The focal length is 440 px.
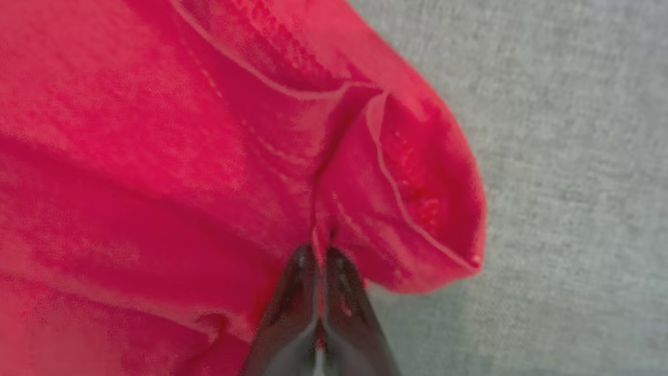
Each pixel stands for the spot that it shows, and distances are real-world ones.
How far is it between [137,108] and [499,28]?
7.5 cm

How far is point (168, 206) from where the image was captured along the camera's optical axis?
0.09m

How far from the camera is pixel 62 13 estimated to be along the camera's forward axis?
8.4cm

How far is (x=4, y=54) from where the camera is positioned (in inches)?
3.33

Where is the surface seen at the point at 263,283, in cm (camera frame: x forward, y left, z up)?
(9.6, 1.6, -2.2)

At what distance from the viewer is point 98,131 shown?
0.290ft

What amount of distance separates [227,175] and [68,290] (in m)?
0.05

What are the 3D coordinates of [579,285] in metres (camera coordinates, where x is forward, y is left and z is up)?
(0.099, -0.055, -0.022)

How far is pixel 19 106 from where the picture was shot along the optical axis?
0.09 metres

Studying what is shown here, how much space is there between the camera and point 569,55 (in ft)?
0.30

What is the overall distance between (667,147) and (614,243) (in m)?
0.02

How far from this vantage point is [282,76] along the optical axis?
87mm

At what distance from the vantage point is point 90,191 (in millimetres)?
91

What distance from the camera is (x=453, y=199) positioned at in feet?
0.30

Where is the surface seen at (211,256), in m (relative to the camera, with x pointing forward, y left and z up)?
(0.095, 0.027, -0.015)

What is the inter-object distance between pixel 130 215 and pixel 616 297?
11.0cm

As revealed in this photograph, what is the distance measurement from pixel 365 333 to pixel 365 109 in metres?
0.04

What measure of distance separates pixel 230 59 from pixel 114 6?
2.6 centimetres
